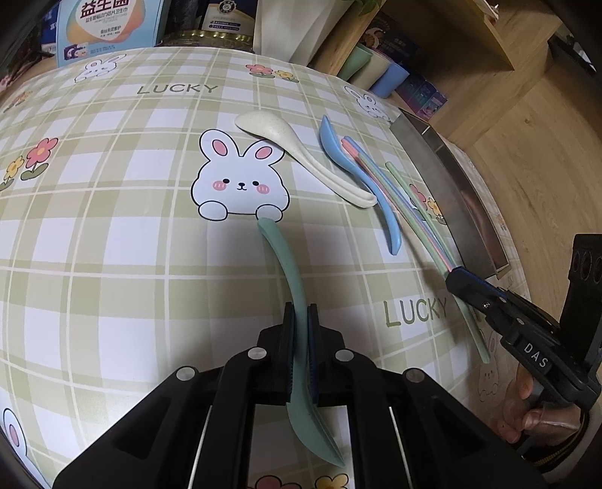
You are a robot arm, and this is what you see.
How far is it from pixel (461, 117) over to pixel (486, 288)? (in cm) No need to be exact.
63
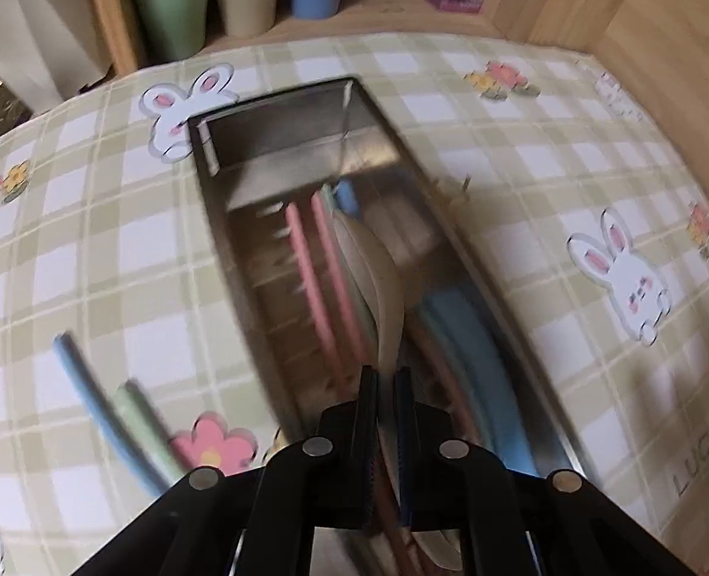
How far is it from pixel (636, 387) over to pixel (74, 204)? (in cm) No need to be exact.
37
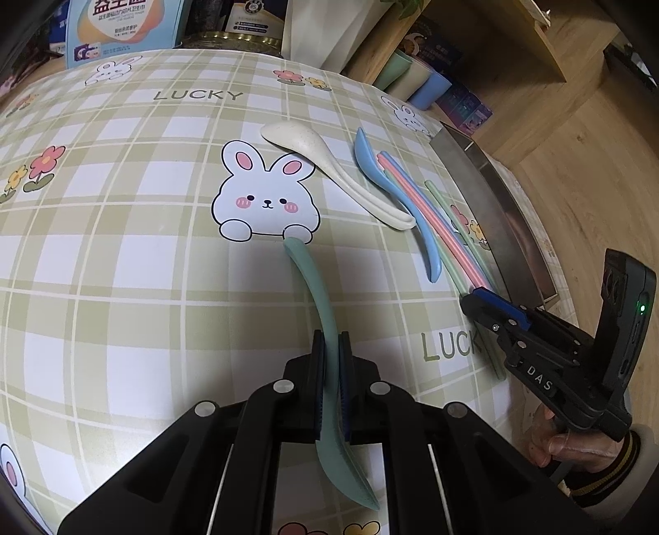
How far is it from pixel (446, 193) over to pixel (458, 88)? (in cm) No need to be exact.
56
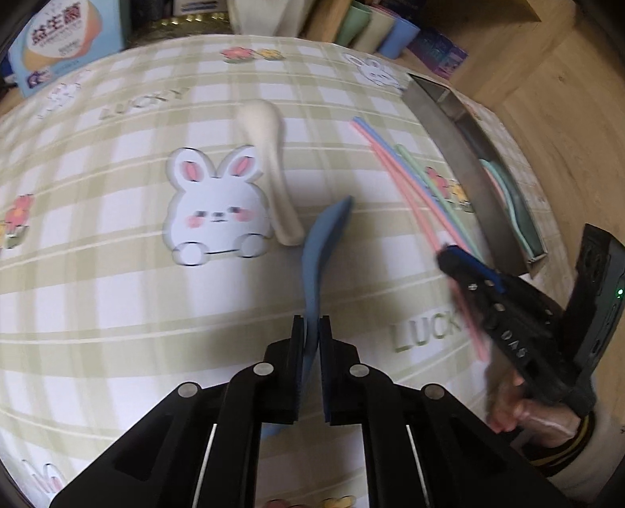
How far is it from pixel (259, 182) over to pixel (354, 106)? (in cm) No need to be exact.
15
